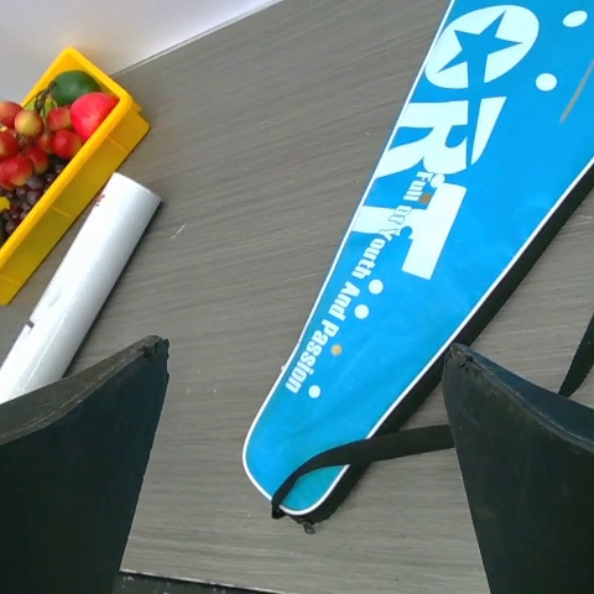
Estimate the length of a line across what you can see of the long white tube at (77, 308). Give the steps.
Physical size ≈ 6.2 cm
Endpoints: (46, 290), (94, 318)
Size in pixels = √((94 - 46)² + (318 - 290)²) = 56 px
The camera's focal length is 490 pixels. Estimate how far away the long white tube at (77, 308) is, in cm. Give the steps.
Distance = focal length · physical size / size in pixels = 490 · 6.2 / 56 = 54.2 cm
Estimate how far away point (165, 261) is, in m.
0.589
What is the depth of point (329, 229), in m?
0.495
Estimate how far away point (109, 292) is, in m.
0.604
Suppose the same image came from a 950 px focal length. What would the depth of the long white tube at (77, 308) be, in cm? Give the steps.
Distance = focal length · physical size / size in pixels = 950 · 6.2 / 56 = 105.2 cm
